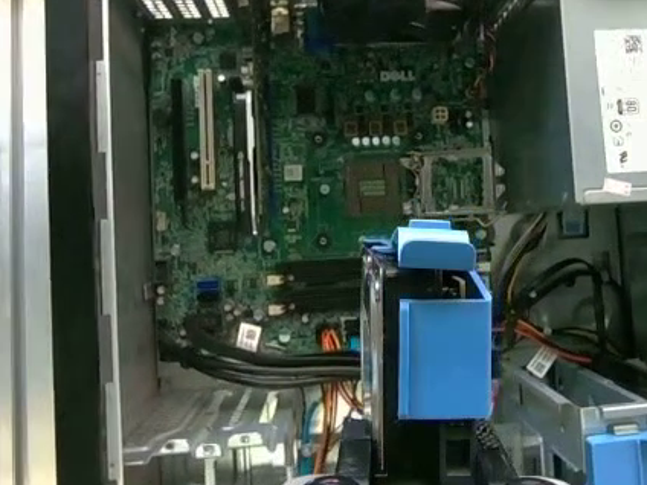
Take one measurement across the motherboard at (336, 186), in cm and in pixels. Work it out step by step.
Real span ≈ 24.5 cm
Edges: (153, 186), (496, 186)
Span in the image = 496 − 153 = 343 px
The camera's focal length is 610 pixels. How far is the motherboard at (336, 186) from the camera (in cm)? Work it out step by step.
Depth = focal length × real span ÷ span in the image = 610 × 24.5 ÷ 343 = 43.6 cm
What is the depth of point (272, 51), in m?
0.445
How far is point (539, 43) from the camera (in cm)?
35.4
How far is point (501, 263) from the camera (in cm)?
46.0
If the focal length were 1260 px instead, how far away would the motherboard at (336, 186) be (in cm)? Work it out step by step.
Depth = focal length × real span ÷ span in the image = 1260 × 24.5 ÷ 343 = 90.0 cm
